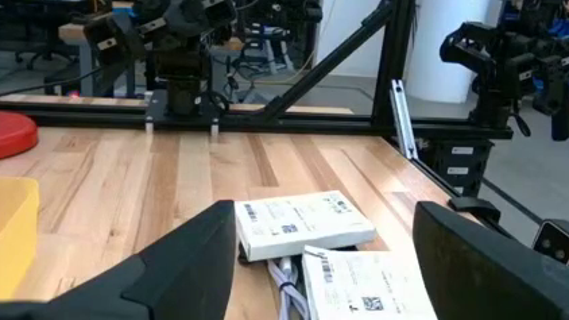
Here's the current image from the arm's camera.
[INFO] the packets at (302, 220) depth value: 40.7 centimeters.
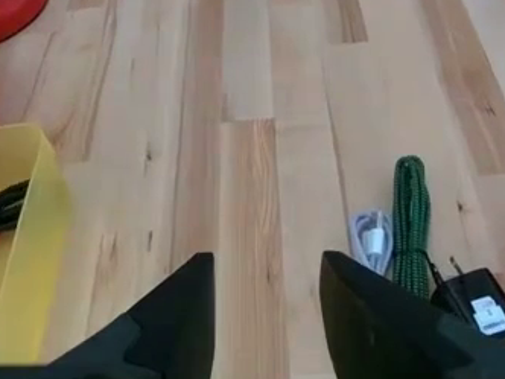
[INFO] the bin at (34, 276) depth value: 31.6 centimeters.
